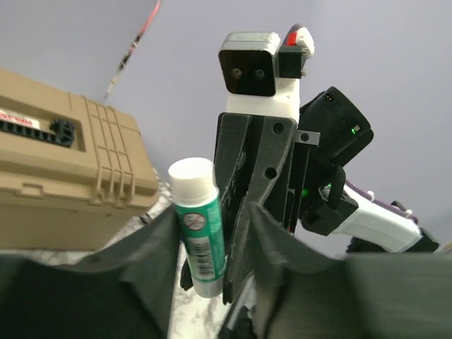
What distance is the glue stick from the camera at (millimeters)? Roughly is fine. Number only.
Answer:
110
What's the actual width across the glue stick (millimeters)? Roughly is fine. Number only.
Answer:
18
